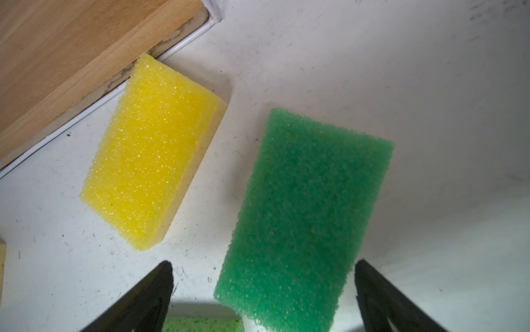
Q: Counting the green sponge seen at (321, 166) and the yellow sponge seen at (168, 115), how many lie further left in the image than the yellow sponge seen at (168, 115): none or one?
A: none
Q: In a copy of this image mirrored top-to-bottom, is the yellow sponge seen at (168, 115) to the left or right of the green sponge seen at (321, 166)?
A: left
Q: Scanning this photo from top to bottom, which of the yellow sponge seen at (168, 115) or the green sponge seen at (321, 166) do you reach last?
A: the green sponge
